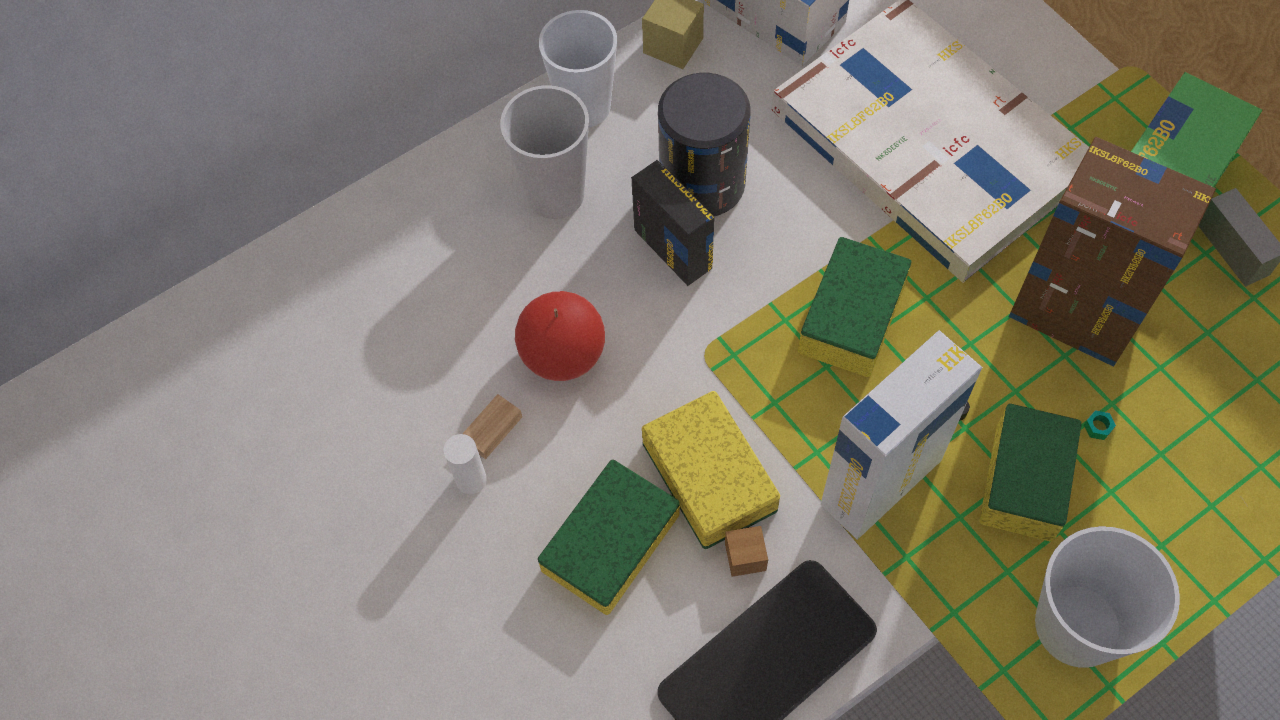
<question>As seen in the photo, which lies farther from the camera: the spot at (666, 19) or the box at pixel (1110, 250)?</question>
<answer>My answer is the spot at (666, 19).</answer>
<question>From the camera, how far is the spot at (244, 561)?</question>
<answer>Estimated at 1.053 m.</answer>
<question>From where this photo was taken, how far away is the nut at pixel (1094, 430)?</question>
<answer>Estimated at 1.069 m.</answer>
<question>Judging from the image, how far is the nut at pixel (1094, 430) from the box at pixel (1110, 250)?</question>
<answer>approx 0.157 m</answer>
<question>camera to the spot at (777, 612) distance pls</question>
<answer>Maybe 1.015 m.</answer>
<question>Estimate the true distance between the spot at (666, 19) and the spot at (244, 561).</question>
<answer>Approximately 0.581 m.</answer>
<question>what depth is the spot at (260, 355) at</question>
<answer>About 1.132 m.</answer>
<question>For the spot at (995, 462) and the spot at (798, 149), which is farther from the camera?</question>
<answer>Farther: the spot at (798, 149)</answer>
